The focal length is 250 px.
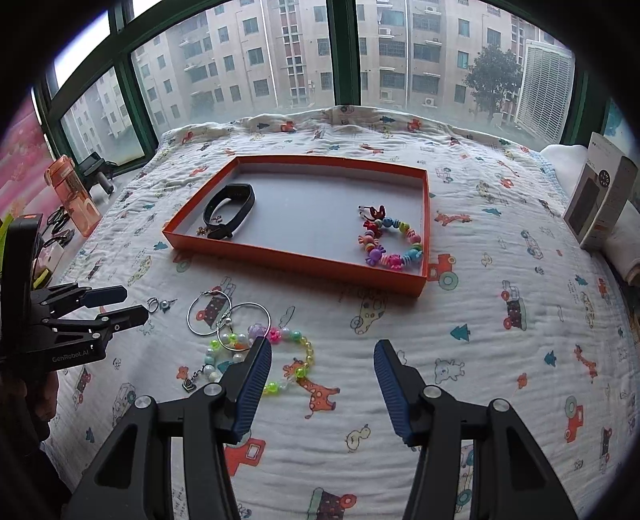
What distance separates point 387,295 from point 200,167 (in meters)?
0.44

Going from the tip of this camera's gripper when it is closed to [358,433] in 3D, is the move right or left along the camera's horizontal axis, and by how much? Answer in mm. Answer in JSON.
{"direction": "right", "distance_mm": 24}

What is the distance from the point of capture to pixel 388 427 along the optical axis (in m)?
0.14

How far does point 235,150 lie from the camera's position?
0.44 meters

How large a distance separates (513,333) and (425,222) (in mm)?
145

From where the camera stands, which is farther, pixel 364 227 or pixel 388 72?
pixel 388 72

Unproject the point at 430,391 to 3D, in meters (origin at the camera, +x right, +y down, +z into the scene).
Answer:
(0.038, 0.040, 0.073)

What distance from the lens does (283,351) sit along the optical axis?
0.19 metres

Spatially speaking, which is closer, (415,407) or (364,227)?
(415,407)

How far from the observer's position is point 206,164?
0.42 meters

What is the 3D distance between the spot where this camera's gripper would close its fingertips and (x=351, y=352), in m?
0.06

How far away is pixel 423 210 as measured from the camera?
0.27 meters

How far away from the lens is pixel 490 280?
20.7 centimetres

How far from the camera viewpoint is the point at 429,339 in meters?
0.18

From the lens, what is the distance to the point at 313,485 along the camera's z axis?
120 mm

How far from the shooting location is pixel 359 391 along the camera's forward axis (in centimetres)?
16.2

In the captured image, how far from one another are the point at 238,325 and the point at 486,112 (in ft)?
2.13

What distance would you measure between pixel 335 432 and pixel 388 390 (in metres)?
0.09

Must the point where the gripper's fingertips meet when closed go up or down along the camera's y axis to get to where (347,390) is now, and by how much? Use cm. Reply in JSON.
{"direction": "down", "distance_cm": 4.5}

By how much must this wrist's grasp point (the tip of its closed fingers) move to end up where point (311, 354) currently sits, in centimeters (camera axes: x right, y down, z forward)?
(-0.9, 2.2, 5.1)

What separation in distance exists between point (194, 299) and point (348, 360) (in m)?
0.16

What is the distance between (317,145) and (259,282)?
30.1cm

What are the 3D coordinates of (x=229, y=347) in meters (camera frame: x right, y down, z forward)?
(-0.076, 0.058, 0.186)

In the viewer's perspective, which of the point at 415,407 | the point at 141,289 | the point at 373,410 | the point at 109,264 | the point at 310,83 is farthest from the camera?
the point at 310,83

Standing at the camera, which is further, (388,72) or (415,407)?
(388,72)

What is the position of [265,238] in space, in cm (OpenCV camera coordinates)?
(-6.3, -4.3, 26.8)

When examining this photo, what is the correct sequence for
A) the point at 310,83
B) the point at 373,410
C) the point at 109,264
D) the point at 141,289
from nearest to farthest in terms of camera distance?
the point at 373,410, the point at 141,289, the point at 109,264, the point at 310,83
